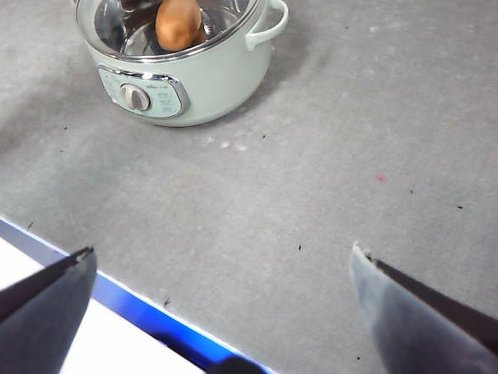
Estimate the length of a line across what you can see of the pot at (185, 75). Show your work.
Physical size ≈ 22.9 cm
Edges: (90, 52), (271, 52)
Size in pixels = 271 - 90 = 181 px
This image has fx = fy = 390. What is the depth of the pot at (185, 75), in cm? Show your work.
Distance from the camera = focal length * physical size / size in pixels = 390 * 22.9 / 181 = 49.3 cm
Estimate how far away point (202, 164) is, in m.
0.52
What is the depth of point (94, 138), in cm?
56.3
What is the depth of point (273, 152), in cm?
50.9
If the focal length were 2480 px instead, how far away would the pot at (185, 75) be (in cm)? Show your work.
Distance from the camera = focal length * physical size / size in pixels = 2480 * 22.9 / 181 = 313.8 cm
